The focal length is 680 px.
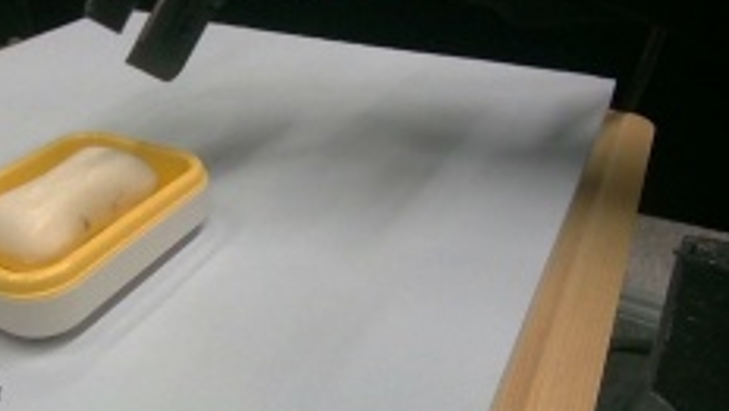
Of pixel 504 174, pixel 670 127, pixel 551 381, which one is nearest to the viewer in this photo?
pixel 551 381

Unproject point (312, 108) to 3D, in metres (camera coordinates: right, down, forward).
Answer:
(-0.039, -0.071, 0.502)

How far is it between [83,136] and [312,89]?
218mm

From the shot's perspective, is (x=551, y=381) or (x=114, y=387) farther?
(x=551, y=381)

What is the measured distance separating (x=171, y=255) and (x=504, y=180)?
0.201 m

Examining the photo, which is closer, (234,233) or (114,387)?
(114,387)

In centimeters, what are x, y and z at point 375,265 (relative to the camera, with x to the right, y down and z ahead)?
(0.4, 2.9, 33.2)

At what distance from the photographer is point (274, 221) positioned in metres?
0.361

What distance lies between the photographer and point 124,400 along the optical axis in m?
0.243

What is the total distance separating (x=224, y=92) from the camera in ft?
1.709

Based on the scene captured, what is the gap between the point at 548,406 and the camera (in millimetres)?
288

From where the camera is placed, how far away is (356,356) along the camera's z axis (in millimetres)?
276

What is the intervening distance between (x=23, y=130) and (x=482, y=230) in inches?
12.39

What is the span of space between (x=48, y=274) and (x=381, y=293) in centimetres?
14.5

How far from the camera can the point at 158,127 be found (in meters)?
0.461

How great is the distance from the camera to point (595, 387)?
30.1 centimetres

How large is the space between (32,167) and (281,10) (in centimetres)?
66.0

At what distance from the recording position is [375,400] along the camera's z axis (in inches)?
10.06

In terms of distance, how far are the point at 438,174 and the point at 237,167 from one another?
121 mm

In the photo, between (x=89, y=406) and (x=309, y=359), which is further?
(x=309, y=359)

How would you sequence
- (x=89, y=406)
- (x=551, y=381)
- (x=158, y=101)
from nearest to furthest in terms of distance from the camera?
(x=89, y=406), (x=551, y=381), (x=158, y=101)

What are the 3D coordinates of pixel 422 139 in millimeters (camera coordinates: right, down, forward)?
(36, -43, 463)

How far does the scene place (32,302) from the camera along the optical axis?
0.810ft
